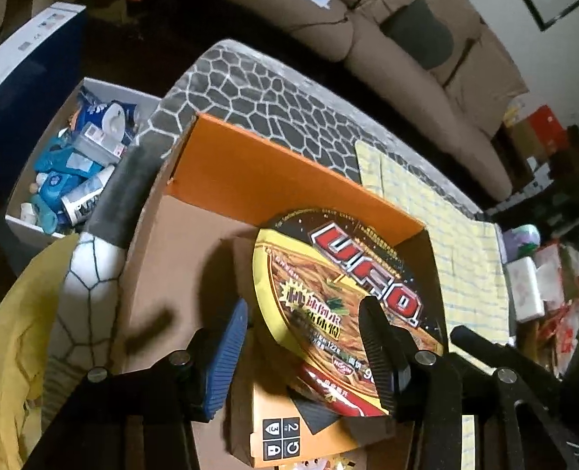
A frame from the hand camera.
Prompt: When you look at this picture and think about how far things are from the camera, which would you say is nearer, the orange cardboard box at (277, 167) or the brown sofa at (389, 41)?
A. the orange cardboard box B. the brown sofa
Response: A

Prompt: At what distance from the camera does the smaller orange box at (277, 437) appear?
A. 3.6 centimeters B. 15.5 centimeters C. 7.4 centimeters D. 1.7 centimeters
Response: B

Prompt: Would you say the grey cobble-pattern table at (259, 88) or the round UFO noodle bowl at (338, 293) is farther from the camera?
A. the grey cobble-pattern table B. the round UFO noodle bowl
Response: A

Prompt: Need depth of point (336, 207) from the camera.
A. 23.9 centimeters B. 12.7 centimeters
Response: A

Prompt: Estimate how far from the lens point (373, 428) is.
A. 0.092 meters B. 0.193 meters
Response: B

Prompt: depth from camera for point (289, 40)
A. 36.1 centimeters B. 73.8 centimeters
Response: B

